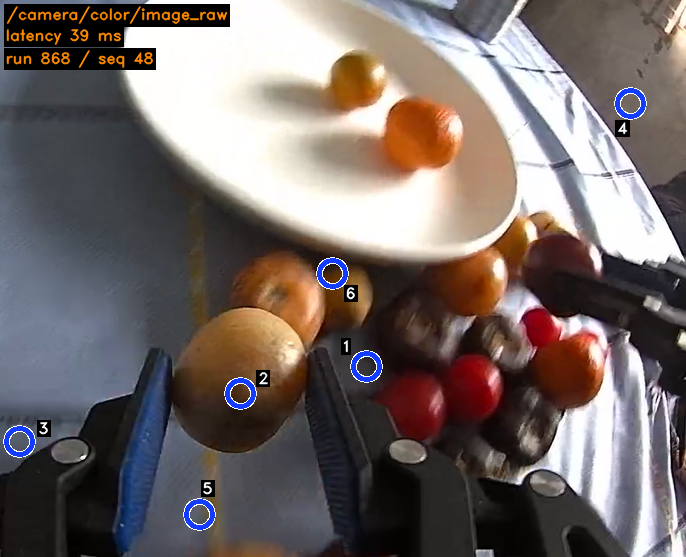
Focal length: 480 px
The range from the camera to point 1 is 21.6 centimeters.
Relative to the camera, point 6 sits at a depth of 20.3 centimeters.
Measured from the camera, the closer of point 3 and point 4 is point 3.
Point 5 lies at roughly 15.4 centimeters from the camera.
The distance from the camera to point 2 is 11.0 centimeters.
